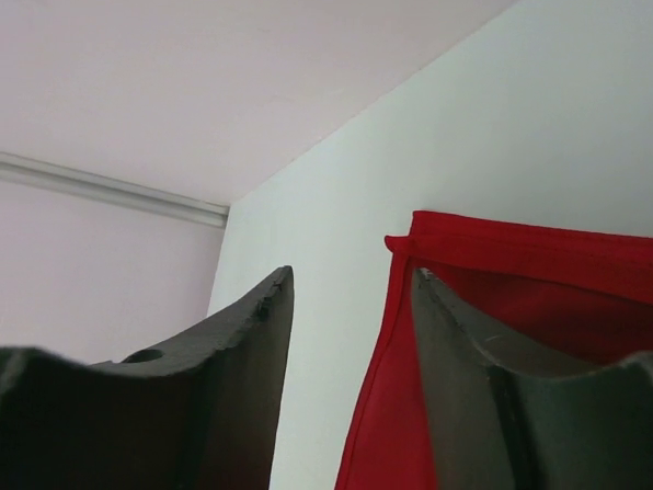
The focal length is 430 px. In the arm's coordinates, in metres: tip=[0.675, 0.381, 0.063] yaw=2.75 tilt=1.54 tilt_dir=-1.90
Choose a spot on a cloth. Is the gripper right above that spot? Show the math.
Cloth: at (603, 298)
Where the gripper would land: (435, 299)
Error right in the picture ≈ 0.061 m
Error up in the picture ≈ -0.026 m
Picture right, in the arm's axes = (cos(yaw), sin(yaw)) = (cos(2.75), sin(2.75)) = (-0.924, 0.382)
Picture up, in the arm's axes = (-sin(yaw), cos(yaw)) = (-0.382, -0.924)
Move = error right × picture right + error up × picture up = 0.061 × (-0.924, 0.382) + (-0.026) × (-0.382, -0.924) = (-0.046, 0.047) m
Target = tip + move = (0.675, 0.381) + (-0.046, 0.047) = (0.629, 0.428) m
Distance to move = √((-0.046)² + 0.047²) = 0.066 m
Lined up (within 0.02 m)? 0.066 ≥ 0.02, so no
